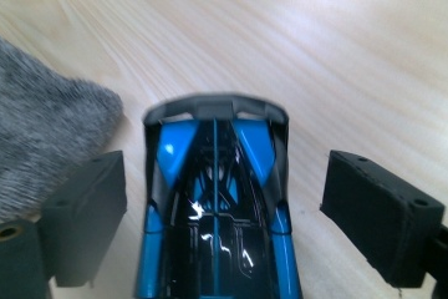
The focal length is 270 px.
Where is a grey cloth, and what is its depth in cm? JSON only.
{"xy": [26, 120], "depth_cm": 15.7}
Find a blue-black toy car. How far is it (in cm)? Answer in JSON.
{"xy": [217, 251], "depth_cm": 10.3}
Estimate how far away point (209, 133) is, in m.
0.124
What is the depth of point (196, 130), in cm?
12.5
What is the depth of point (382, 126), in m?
0.158
